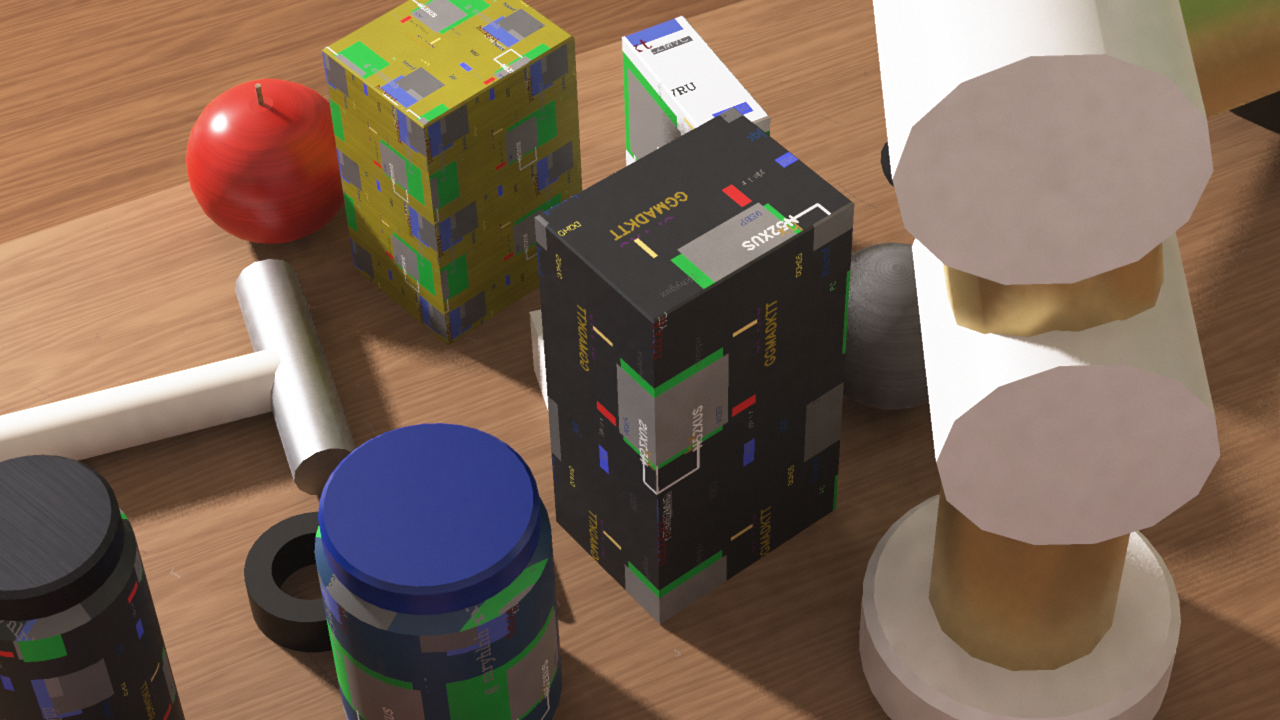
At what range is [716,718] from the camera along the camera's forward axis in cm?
90.6

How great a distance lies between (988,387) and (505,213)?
316 mm

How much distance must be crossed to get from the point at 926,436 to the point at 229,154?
31.1 cm

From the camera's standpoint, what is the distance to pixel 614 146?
1.115 m

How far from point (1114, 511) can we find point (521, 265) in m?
0.333

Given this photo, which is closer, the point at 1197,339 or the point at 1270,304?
the point at 1197,339

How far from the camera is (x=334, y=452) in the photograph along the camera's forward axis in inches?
37.99

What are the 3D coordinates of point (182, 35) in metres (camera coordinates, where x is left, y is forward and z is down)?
(0.437, 2.369, -0.310)

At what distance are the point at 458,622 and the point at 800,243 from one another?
0.172m

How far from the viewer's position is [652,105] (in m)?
1.020

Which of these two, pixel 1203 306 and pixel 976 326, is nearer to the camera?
pixel 976 326

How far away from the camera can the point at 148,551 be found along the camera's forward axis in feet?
3.161

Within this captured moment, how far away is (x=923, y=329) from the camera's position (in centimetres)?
80.4

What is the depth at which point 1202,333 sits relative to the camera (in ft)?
3.381

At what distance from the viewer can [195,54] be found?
2350mm

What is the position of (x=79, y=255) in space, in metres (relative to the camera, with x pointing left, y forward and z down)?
(0.243, 1.075, -0.045)

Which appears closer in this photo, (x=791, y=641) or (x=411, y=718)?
(x=411, y=718)

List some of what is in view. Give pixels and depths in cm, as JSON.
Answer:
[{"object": "jar", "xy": [439, 579], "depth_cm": 81.2}, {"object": "hammer", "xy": [213, 393], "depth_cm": 98.8}]
